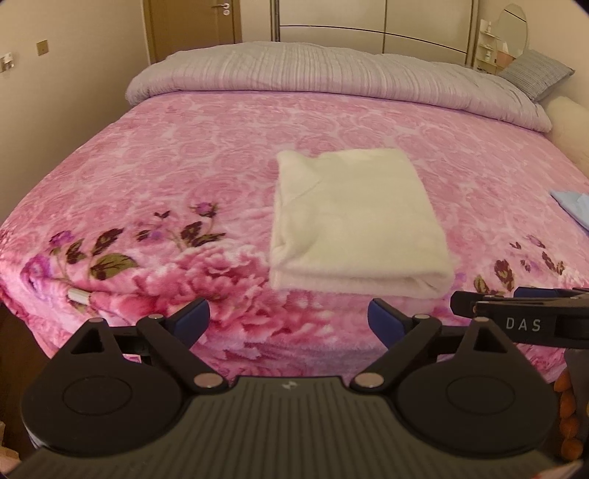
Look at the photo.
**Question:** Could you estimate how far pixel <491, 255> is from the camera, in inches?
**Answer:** roughly 13.5 inches

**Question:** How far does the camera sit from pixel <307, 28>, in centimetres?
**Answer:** roughly 176.5 centimetres

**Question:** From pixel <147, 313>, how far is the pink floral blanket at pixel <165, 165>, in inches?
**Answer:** roughly 14.7 inches

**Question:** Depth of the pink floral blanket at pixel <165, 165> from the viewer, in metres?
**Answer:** roughly 0.541 metres

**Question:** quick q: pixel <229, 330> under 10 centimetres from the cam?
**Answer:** nope

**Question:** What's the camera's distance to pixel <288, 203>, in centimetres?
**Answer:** roughly 32.3 centimetres

